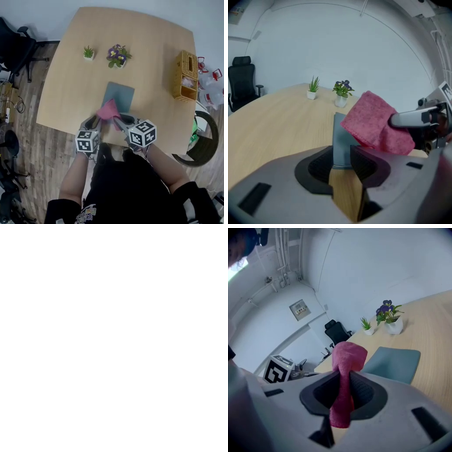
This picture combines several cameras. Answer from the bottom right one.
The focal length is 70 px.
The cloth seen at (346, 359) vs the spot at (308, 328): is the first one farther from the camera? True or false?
False.
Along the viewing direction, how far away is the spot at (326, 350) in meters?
2.08
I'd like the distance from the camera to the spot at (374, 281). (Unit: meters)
0.57
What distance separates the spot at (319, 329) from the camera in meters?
2.04
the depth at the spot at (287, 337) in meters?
1.65
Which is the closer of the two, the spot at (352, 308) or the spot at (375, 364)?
spot at (375, 364)
